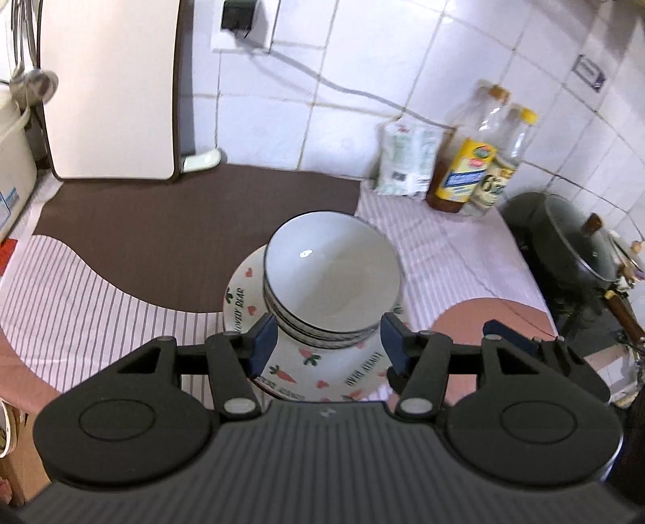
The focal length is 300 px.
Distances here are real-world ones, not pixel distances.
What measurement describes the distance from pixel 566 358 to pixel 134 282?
0.44 metres

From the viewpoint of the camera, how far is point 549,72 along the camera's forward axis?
0.33m

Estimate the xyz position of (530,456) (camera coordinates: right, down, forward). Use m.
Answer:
(0.040, 0.039, 0.037)

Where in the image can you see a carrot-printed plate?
(322, 373)

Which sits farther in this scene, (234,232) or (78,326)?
(234,232)

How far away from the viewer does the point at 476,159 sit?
0.43 meters

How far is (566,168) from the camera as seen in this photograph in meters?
0.49

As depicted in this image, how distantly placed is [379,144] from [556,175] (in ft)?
1.43

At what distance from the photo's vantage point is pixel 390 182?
487 mm

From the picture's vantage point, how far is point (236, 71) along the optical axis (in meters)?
0.34

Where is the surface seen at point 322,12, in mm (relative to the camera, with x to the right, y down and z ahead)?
(-4, -306, 288)

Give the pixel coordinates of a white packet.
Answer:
[405,163]

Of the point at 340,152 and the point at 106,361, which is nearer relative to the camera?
the point at 106,361

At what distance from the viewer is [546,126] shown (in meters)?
0.41

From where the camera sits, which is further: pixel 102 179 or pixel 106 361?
pixel 102 179

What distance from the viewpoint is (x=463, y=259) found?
47.7 cm

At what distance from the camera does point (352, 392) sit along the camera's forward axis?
0.883 ft

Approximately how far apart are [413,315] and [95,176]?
0.53 metres

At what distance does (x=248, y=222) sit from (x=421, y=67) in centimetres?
33.6
